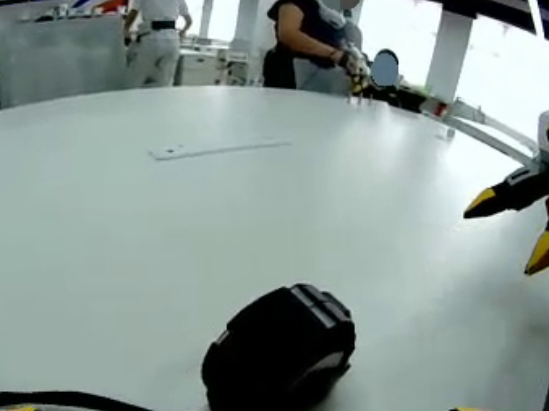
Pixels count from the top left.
The z-distance from the camera to the spot at (44, 12) is 167 inches.
The z-distance from the camera to the spot at (399, 190) is 24 inches.
The z-distance from the camera to the spot at (389, 16) is 205 inches.
The z-distance from the camera to the spot at (101, 372) is 7 inches.
The z-distance from the camera to the spot at (433, 57) is 194 inches.
The z-distance from the camera to the spot at (89, 29) is 36 inches.
